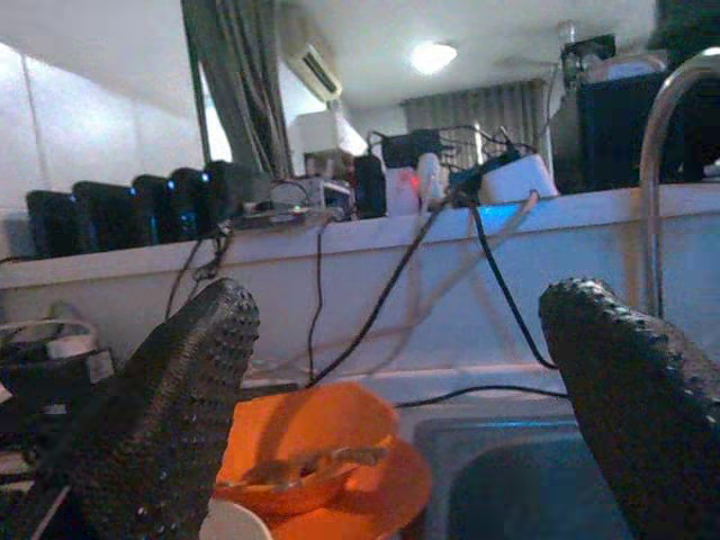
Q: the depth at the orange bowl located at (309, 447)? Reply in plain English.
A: 45.7 cm from the camera.
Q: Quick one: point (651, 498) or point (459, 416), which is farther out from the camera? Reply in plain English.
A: Point (459, 416) lies farther out.
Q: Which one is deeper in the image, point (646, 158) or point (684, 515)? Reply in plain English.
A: The farther one is point (646, 158).
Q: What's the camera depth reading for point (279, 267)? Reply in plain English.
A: Maybe 57.4 cm.
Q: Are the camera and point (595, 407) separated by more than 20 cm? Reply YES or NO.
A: NO
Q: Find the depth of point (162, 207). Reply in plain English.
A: Close to 68.3 cm.
